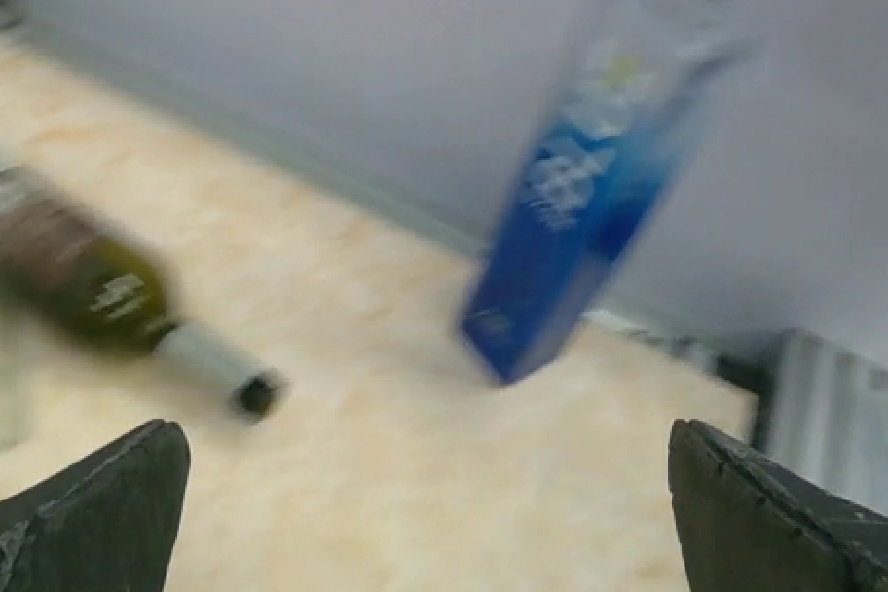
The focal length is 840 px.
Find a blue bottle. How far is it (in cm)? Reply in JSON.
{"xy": [666, 41], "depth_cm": 36.3}
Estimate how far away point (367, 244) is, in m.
0.622
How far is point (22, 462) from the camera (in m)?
0.473
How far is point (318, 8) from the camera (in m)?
0.614
